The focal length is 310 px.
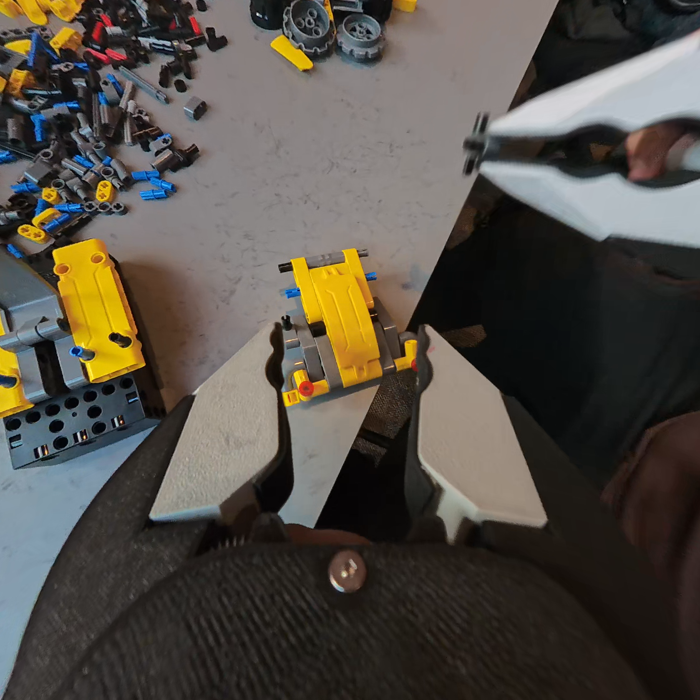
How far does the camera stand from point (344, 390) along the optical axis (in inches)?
7.31

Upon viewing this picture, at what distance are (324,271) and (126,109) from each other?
19.0 cm

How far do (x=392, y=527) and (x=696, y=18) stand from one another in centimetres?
106.3

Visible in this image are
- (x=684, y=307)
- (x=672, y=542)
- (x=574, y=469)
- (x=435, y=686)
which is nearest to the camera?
(x=435, y=686)

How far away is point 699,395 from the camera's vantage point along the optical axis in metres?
0.259

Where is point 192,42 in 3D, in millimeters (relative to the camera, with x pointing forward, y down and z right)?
(242, -237, -122)

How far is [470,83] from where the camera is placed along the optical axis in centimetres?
26.8

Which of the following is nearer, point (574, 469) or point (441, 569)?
point (441, 569)

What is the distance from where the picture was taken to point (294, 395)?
17.1 centimetres

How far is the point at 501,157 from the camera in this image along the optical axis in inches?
5.20

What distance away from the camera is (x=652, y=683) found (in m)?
0.041

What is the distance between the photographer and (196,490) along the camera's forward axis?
0.065m

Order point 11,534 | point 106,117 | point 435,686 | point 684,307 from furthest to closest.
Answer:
point 684,307 > point 106,117 > point 11,534 > point 435,686

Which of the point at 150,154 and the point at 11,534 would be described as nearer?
the point at 11,534

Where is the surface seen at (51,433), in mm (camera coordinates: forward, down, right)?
(141, 38, -137)

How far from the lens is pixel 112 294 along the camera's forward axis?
154 millimetres

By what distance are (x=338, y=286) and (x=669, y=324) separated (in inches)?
12.37

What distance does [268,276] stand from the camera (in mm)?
201

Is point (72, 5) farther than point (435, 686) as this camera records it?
Yes

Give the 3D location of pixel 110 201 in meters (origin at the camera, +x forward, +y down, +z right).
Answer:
(0.202, -0.096, -0.155)

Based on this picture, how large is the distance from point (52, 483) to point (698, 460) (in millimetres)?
383

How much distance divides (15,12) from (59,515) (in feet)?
1.169

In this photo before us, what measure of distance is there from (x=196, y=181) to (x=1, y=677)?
0.275 meters
